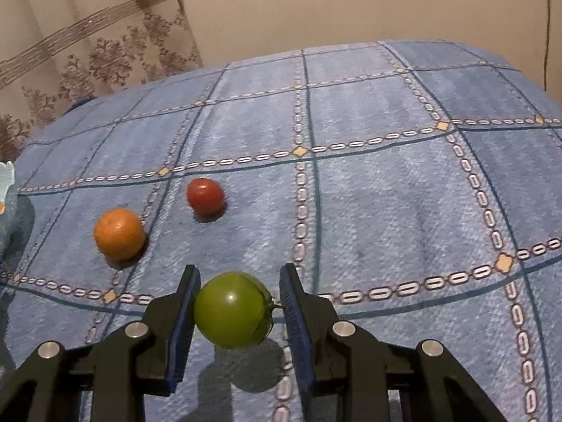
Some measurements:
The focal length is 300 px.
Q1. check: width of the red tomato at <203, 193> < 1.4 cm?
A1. No

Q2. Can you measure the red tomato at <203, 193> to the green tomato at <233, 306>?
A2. 12.2 cm

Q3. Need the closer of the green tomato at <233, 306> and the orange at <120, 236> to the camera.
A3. The green tomato

